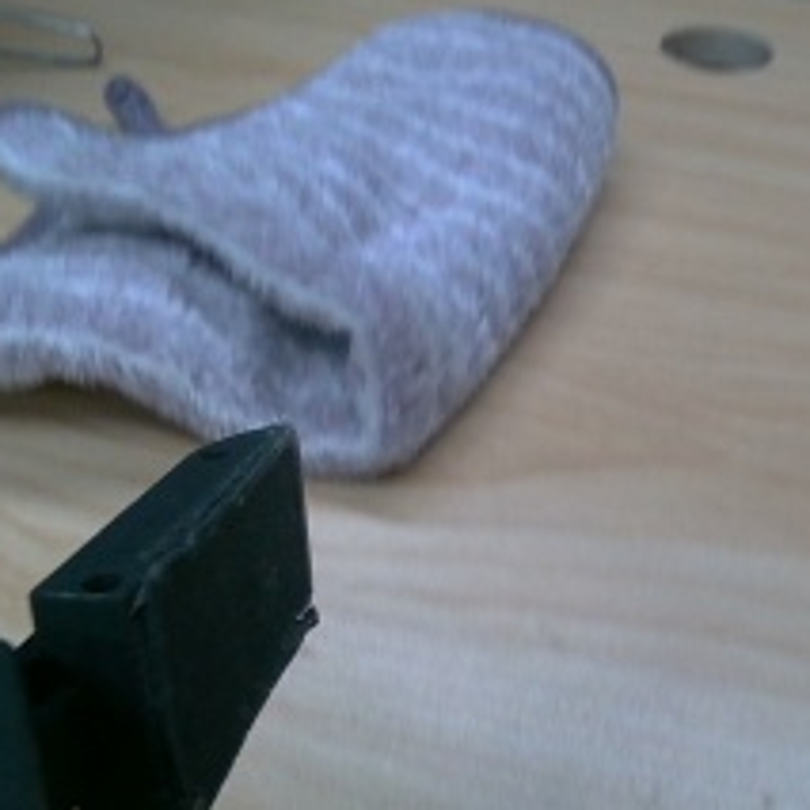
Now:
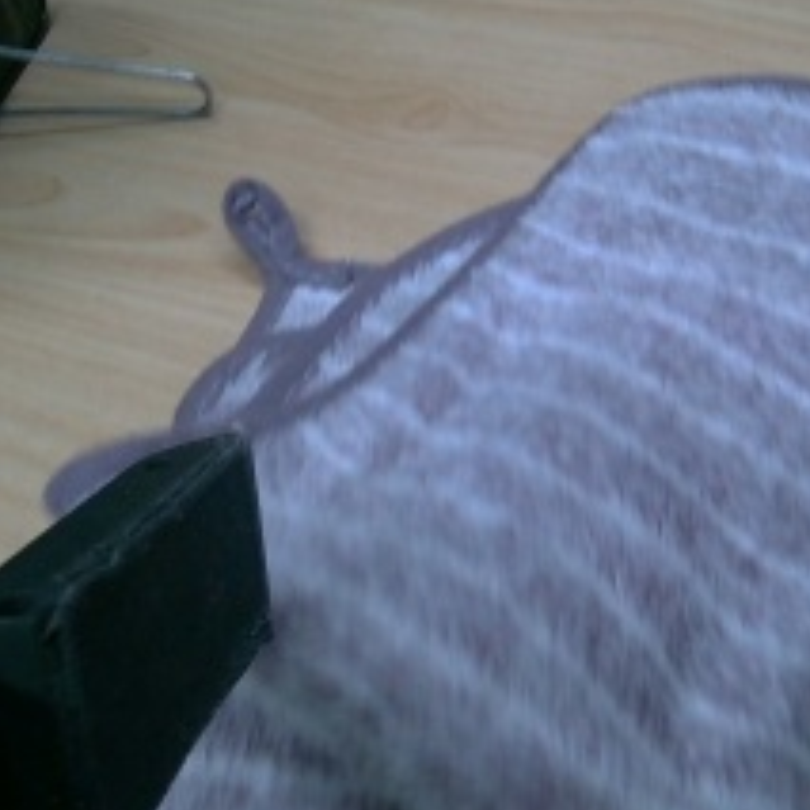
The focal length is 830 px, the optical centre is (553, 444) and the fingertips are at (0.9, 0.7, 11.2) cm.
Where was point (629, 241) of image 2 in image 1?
[369, 86]
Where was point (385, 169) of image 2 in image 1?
[229, 95]
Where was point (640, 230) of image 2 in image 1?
[376, 80]
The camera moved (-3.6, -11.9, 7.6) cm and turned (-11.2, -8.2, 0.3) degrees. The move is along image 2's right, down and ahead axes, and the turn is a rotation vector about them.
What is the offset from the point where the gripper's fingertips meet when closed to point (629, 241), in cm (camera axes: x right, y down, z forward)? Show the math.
Same point in image 1: (369, 86)
Lens distortion: small
With the camera's turn undone = (369, 86) rotated by (11.2, 8.2, -0.3) degrees = (475, -115)
Parallax in y = -115 - 241 = -356 px
Pixels from centre = -115 - 444 = -559 px
Depth = (focal length · move down - pixels from centre · move ahead) / parallax = (830 · (-11.9) - (-559) · 7.6) / (-356) = (-9877 - (-4248.4)) / (-356) = -5628.6 / (-356) = 15.8 cm
Right of the camera = (x - centre x) · depth / focal length = (629 - 553) · 15.8 / 830 = 1.4 cm
Down from the camera = (y - centre y) · depth / focal length = (241 - 444) · 15.8 / 830 = -3.9 cm
From the fingertips = (right, down, depth) - fingertips = (1.4, -3.9, 15.8) - (0.9, 0.7, 11.2) = (0.5, -4.6, 4.6) cm
Between the fingers? no
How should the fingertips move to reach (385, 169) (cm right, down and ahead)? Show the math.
Same point in image 1: (229, 95)
Lens distortion: small
With the camera's turn undone = (229, 95) rotated by (11.2, 8.2, -0.3) degrees = (331, -92)
Parallax in y = -92 - 169 = -261 px
Pixels from centre = -92 - 444 = -536 px
Depth = (focal length · move down - pixels from centre · move ahead) / parallax = (830 · (-11.9) - (-536) · 7.6) / (-261) = (-9877 - (-4073.6)) / (-261) = -5803.4 / (-261) = 22.2 cm
Right of the camera = (x - centre x) · depth / focal length = (385 - 553) · 22.2 / 830 = -4.5 cm
Down from the camera = (y - centre y) · depth / focal length = (169 - 444) · 22.2 / 830 = -7.4 cm
From the fingertips = (right, down, depth) - fingertips = (-4.5, -7.4, 22.2) - (0.9, 0.7, 11.2) = (-5.4, -8.1, 11.0) cm
Between the fingers? no
